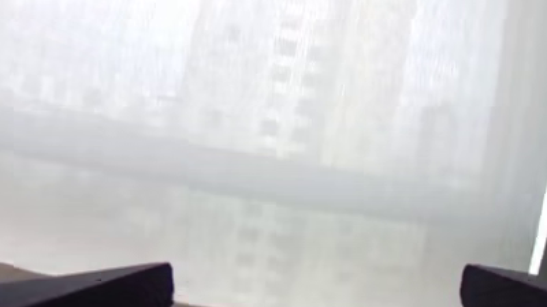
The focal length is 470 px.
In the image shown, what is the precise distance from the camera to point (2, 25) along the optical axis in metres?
0.555

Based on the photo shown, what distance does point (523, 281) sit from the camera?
0.249 feet

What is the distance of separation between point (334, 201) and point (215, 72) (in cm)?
23.8

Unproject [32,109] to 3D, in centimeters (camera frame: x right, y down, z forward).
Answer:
(-32.6, -5.8, 57.1)

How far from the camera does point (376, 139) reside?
2.121 feet

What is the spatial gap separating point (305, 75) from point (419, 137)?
0.188 metres

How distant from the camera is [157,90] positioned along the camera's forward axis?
0.598 meters

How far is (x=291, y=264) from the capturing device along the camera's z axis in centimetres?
64.0

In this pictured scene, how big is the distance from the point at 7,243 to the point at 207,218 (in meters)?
0.292

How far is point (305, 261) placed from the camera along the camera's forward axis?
2.109 feet

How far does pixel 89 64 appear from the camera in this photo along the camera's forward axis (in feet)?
1.905

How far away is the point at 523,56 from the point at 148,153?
592mm

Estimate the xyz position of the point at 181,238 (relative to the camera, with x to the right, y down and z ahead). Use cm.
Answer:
(-12.4, 11.3, 61.5)

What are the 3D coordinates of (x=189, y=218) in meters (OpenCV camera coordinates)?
(-0.112, 0.087, 0.615)

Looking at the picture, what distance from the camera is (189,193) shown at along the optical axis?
24.15 inches

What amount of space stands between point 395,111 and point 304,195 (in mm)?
176

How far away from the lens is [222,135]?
0.615 metres

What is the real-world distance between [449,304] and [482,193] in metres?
0.187
